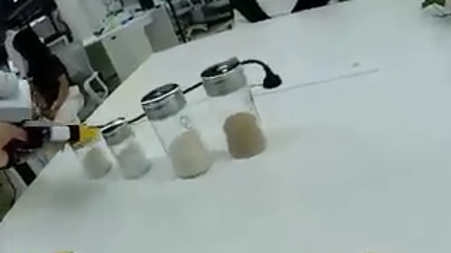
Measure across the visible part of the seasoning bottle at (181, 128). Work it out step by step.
True span ~ 4.6 cm
Edges: (161, 139), (193, 123)
Span in the image = sqrt((193 - 161)**2 + (139 - 123)**2) = 36 px
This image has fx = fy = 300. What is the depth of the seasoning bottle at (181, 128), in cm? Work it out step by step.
Distance from the camera = focal length * true span / span in the image = 300 * 4.6 / 36 = 38.3 cm
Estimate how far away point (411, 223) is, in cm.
22.1
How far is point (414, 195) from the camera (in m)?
0.244
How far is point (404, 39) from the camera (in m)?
0.538
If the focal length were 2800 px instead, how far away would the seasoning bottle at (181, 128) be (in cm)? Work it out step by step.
Distance from the camera = focal length * true span / span in the image = 2800 * 4.6 / 36 = 357.8 cm
